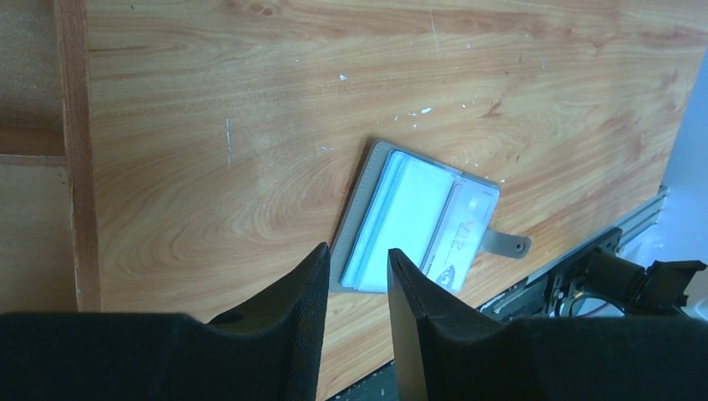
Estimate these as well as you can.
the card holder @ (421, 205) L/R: right
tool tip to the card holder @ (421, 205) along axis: 8 cm
